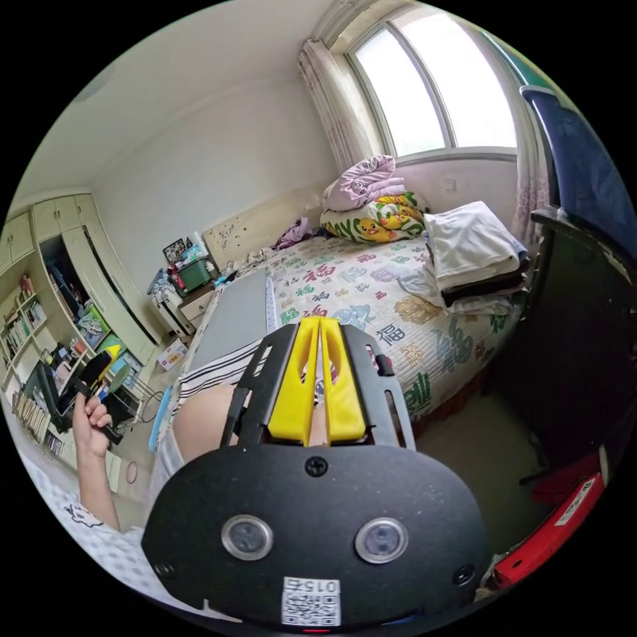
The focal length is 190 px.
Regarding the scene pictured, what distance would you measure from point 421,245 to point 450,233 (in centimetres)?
73.1

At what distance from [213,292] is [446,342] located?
258.1 cm

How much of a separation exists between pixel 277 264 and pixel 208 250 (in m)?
1.448

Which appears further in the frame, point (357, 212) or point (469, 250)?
point (357, 212)

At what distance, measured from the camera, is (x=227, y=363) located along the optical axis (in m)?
0.840

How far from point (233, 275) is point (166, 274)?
1191 millimetres

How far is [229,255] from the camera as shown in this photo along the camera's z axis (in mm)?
2623

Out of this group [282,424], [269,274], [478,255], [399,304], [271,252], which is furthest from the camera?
[271,252]

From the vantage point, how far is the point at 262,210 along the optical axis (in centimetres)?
247.4

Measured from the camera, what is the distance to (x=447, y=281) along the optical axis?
1.869 feet

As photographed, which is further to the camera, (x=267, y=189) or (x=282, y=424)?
(x=267, y=189)

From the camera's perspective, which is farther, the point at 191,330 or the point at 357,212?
the point at 191,330

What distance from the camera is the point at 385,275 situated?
1.054 metres

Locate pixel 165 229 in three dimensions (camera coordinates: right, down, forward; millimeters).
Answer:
(-2509, -1537, 2165)

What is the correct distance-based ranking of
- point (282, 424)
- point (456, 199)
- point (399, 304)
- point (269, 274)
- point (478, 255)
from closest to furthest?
point (282, 424) → point (478, 255) → point (399, 304) → point (456, 199) → point (269, 274)

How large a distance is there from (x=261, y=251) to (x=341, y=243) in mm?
1067

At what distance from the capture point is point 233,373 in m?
0.769

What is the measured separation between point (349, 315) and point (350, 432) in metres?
0.825

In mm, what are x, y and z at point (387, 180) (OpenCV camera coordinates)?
(569, -1250, 1282)

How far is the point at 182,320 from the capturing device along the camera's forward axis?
2406 millimetres

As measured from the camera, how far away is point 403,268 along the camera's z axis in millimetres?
1043

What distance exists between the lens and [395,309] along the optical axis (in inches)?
31.87

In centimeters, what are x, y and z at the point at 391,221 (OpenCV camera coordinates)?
(53.6, -79.7, 126.1)
